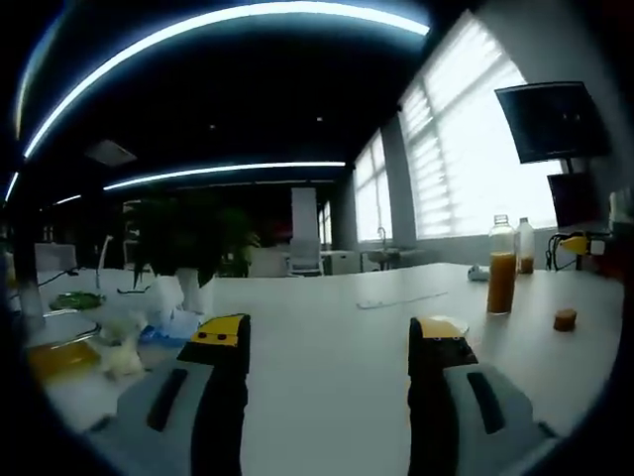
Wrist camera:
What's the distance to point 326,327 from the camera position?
Looks like 39.8 cm.
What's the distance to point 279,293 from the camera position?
Looks like 73.3 cm.
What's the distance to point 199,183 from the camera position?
Looks like 442.3 cm.
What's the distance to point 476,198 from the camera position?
Looks like 130.1 cm.
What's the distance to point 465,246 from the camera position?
Looks like 142.8 cm.
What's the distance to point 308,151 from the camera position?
Looks like 392.8 cm.
